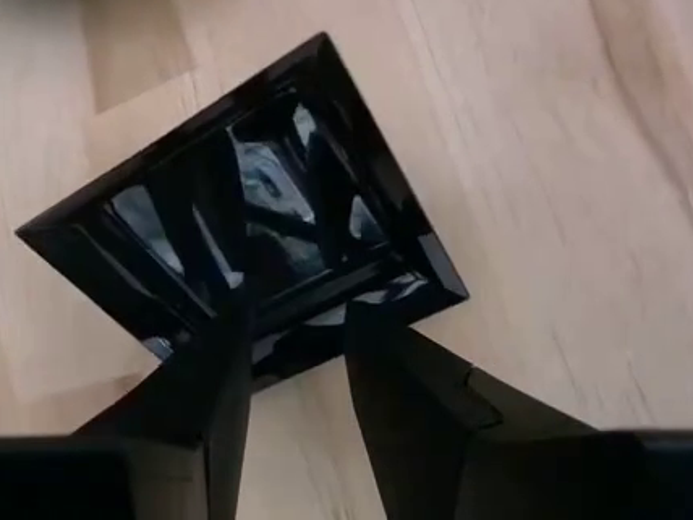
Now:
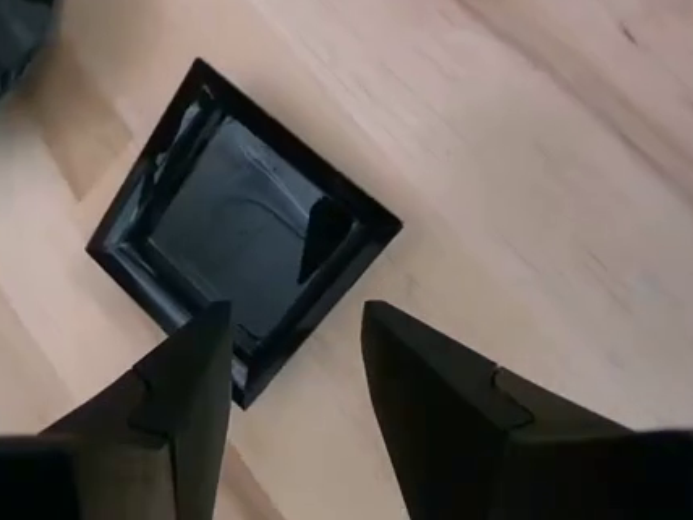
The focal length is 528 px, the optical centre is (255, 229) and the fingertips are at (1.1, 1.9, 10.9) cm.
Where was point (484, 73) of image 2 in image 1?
[611, 163]
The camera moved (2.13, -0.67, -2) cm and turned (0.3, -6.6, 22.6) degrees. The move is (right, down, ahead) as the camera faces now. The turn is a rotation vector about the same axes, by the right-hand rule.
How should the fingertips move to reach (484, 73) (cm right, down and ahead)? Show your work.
In image 1: (611, 163)
Lens distortion: small
With the camera's turn undone = (611, 163) rotated by (-0.3, 6.6, -22.6) degrees = (646, 5)
Parallax in x = 646 − 484 = 162 px
Pixels from centre = 646 − 255 = 391 px
Depth = (focal length × move right − pixels from centre × move ahead) / parallax = (528 × 2.13 − 391 × (-2)) / 162 = (1124.64 − (-782)) / 162 = 1906.64 / 162 = 11.8 cm
Right of the camera = (x − centre x) × depth / focal length = (484 − 255) × 11.8 / 528 = 5.1 cm
Down from the camera = (y − centre y) × depth / focal length = (73 − 229) × 11.8 / 528 = -3.5 cm
Offset = (right, down, depth) − fingertips = (5.1, -3.5, 11.8) − (1.1, 1.9, 10.9) = (4.0, -5.4, 0.9) cm
Is that point where the fingertips would close? no
